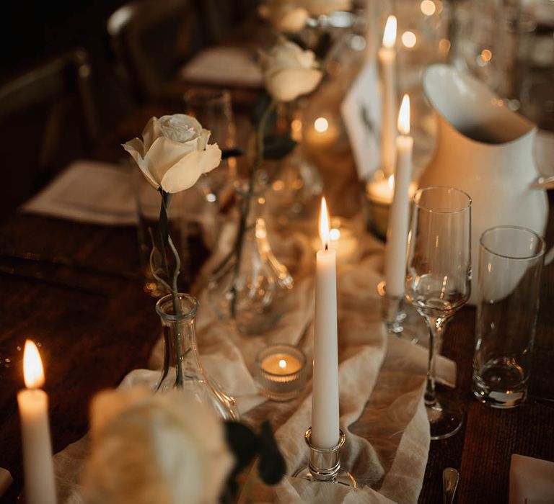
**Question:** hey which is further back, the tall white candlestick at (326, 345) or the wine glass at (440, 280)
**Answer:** the wine glass

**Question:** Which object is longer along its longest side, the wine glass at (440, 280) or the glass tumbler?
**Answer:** the wine glass

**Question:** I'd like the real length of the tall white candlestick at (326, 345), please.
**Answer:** 187 millimetres

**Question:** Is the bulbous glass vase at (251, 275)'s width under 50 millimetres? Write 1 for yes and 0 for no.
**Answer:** 0

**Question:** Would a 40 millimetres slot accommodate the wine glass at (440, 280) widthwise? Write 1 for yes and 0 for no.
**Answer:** 0

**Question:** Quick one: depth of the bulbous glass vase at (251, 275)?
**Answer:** 1097 millimetres

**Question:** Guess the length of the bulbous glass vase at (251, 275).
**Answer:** 144 millimetres

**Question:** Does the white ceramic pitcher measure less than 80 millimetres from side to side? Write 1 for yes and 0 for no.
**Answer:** 0

